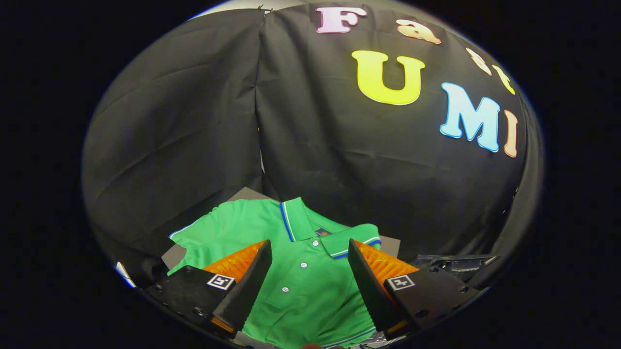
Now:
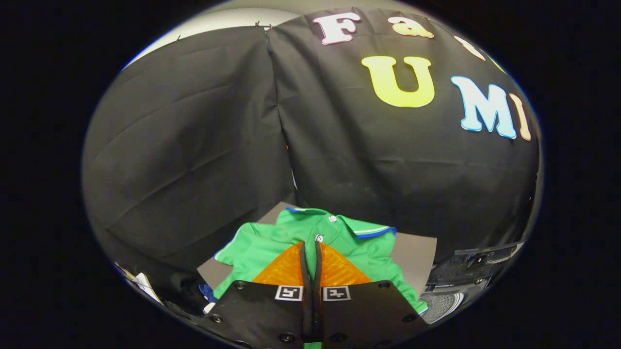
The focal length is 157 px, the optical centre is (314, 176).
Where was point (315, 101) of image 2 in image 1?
[294, 86]
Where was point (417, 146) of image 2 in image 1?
[391, 143]
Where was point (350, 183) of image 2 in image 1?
[316, 172]
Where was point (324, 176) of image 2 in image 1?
[291, 162]
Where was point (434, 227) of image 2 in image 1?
[397, 225]
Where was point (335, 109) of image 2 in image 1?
[313, 96]
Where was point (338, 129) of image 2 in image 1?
[312, 116]
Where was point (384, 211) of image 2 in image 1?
[349, 203]
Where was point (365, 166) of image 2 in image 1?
[334, 157]
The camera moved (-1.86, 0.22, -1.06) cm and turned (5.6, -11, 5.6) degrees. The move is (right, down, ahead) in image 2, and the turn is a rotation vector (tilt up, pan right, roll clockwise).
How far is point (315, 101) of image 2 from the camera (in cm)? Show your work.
In image 1: (294, 86)
Lens distortion: too large to triangulate
Depth by eye ~ 65.1 cm
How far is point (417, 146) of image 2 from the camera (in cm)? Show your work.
In image 1: (391, 143)
Lens distortion: too large to triangulate
Depth by eye ~ 56.1 cm
